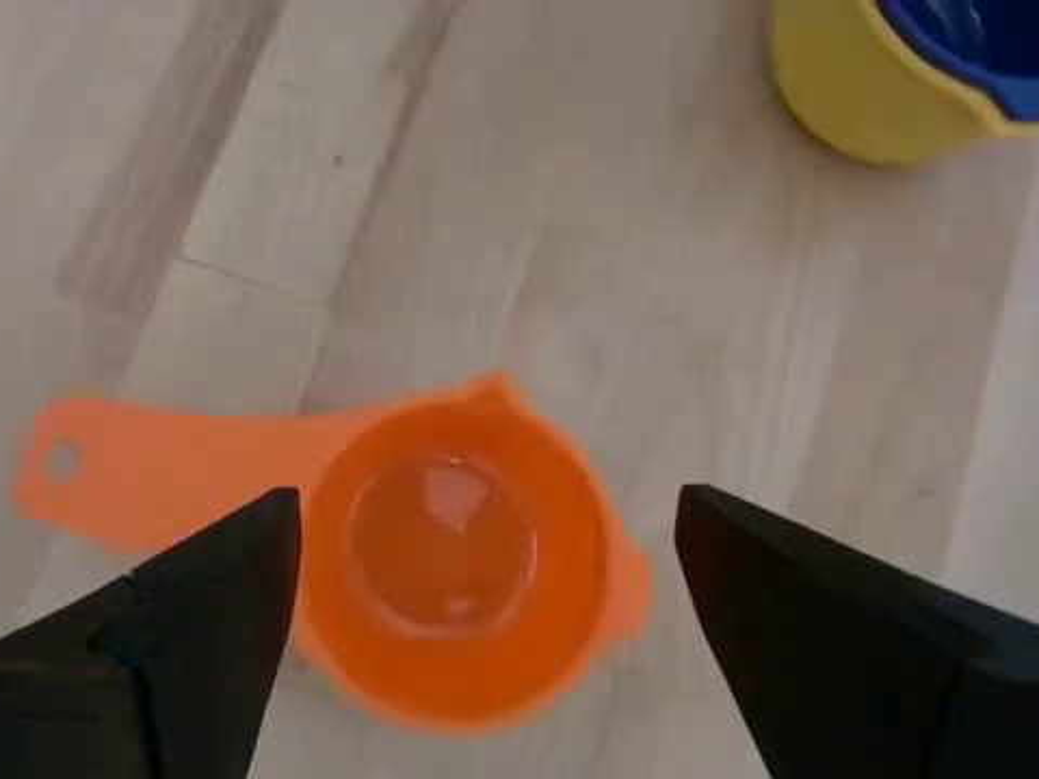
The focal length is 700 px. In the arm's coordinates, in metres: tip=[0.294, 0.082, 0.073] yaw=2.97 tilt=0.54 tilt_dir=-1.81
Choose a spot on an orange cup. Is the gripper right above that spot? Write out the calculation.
Orange cup: at (459, 550)
Where the gripper would land: (448, 517)
Error right in the image ≈ 0.004 m
Error up in the image ≈ -0.009 m
Image right, in the arm's axes = (cos(yaw), sin(yaw)) = (cos(2.97), sin(2.97)) = (-0.985, 0.171)
Image up, in the arm's axes = (-sin(yaw), cos(yaw)) = (-0.171, -0.985)
Move = error right × image right + error up × image up = 0.004 × (-0.985, 0.171) + (-0.009) × (-0.171, -0.985) = (-0.002, 0.010) m
Goal = tip + move = (0.294, 0.082) + (-0.002, 0.010) = (0.292, 0.092) m
Length of the move = √((-0.002)² + 0.010²) = 0.010 m
Lined up (within 0.02 m)? 0.010 < 0.02, so yes
